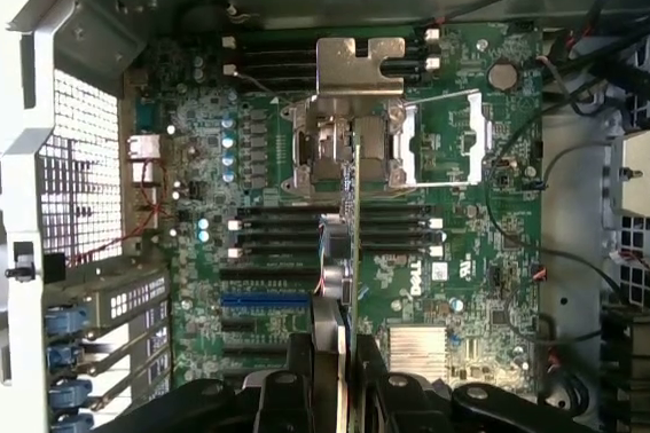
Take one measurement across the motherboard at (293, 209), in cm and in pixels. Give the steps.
True size ≈ 28.6 cm
Opposite edges: (162, 209), (539, 209)
Size in pixels = 539 - 162 = 377 px
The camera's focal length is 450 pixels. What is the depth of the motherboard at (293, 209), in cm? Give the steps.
Depth = focal length × true size / size in pixels = 450 × 28.6 / 377 = 34.1 cm
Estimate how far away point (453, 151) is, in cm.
33.5
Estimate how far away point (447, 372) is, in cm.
34.1
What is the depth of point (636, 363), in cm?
26.4
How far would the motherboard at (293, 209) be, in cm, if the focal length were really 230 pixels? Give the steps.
Depth = focal length × true size / size in pixels = 230 × 28.6 / 377 = 17.4 cm
